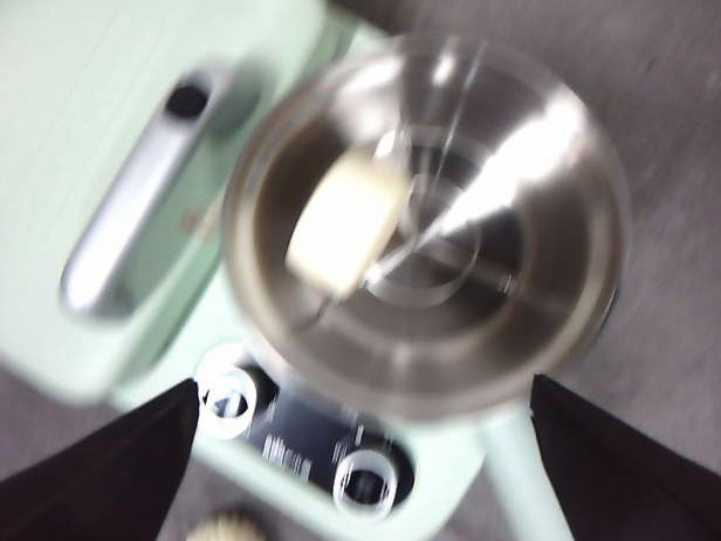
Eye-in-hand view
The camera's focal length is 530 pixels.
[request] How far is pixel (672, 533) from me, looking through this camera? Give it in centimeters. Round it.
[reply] 7 cm
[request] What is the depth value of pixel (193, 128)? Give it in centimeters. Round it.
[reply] 22 cm
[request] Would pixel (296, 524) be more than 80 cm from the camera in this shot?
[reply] No
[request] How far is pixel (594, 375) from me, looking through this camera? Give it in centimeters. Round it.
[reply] 33 cm
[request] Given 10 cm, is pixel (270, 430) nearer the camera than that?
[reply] No
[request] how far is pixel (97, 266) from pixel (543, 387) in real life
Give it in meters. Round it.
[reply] 0.19 m
